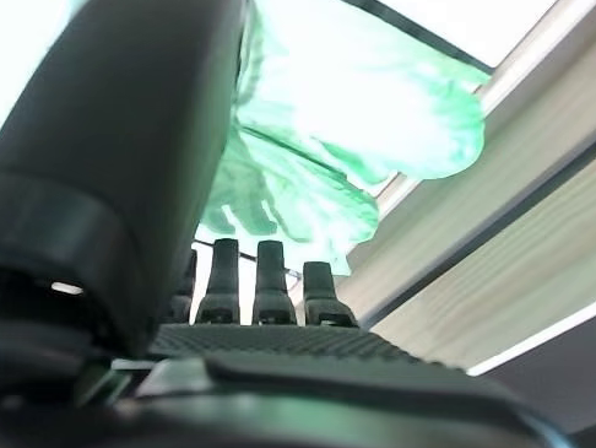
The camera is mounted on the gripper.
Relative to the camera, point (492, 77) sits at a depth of 0.248 m.
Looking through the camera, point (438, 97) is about 0.199 m away.
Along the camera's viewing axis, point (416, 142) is 0.205 m out.
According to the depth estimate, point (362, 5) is 0.216 m from the camera.
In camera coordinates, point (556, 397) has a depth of 0.222 m.
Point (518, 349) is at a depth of 0.212 m.
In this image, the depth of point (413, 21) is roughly 0.227 m.
